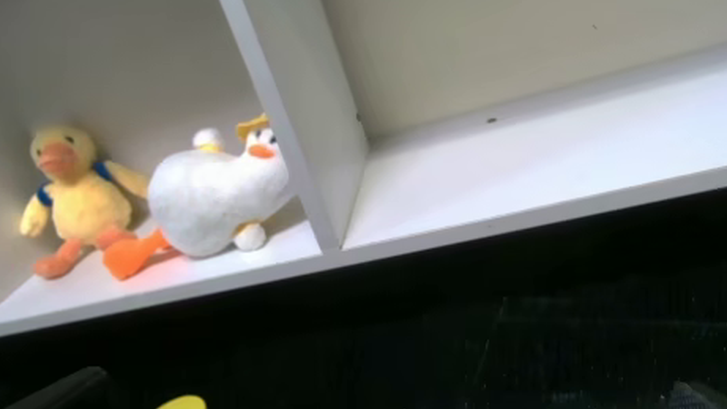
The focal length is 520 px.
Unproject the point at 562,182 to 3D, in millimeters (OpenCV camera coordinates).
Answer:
(120, -13, 312)

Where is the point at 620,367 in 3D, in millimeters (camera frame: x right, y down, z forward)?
(146, 92, 289)

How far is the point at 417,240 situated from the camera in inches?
12.30

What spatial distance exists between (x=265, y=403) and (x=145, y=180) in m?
0.248

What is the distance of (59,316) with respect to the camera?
1.241 feet

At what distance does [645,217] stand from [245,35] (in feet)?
1.079

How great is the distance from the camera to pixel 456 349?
0.341 m

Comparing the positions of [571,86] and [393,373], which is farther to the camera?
[571,86]

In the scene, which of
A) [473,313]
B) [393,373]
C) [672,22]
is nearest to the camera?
[393,373]

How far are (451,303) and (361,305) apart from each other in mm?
75

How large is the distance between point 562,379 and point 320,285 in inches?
8.99

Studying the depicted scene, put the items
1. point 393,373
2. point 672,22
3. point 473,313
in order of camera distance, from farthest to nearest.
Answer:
point 672,22, point 473,313, point 393,373

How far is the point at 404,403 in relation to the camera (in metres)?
0.313

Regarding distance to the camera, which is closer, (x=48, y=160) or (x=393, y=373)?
(x=393, y=373)

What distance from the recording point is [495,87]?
1.531 feet

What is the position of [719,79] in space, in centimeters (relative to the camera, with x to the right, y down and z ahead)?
(25.7, -9.0, 37.4)

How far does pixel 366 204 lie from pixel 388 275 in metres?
0.097

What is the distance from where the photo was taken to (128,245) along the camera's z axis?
1.281 feet

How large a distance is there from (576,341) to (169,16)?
1.296ft

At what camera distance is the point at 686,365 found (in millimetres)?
276

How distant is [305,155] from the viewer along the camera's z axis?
0.981ft

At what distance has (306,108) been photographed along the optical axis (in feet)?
1.052
